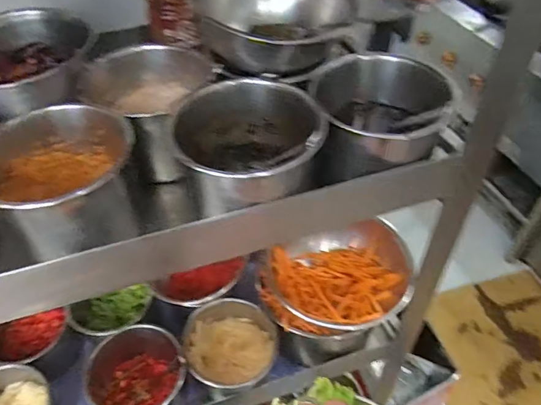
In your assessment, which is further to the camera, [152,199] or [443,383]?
[443,383]

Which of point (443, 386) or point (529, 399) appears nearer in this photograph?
point (443, 386)

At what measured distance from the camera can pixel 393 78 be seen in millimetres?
415

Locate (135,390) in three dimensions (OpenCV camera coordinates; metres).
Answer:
(-0.179, 0.249, 0.592)

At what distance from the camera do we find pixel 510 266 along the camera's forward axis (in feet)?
6.240

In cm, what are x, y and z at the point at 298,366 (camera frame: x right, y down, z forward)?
(3.8, 22.5, 62.3)

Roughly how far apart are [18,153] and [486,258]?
195.4cm

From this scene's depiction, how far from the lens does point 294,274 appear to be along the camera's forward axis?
22.92 inches

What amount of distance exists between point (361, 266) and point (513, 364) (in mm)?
1269

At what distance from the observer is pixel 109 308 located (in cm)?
64.8

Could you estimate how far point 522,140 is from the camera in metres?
1.593

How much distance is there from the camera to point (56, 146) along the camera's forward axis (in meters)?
0.405

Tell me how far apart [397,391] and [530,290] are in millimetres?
872

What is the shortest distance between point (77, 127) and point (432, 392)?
3.571ft

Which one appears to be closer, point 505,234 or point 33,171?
point 33,171

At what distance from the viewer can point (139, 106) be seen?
46.8 cm

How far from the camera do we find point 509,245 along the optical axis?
1895 millimetres

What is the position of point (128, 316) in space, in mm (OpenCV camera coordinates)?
(-198, 159, 625)

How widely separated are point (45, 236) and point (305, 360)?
412 mm

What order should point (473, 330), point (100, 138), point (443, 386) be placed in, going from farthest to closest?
point (473, 330)
point (443, 386)
point (100, 138)

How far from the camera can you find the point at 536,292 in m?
1.706

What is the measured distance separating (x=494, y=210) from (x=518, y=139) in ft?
1.258

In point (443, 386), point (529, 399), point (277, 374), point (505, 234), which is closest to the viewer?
point (277, 374)
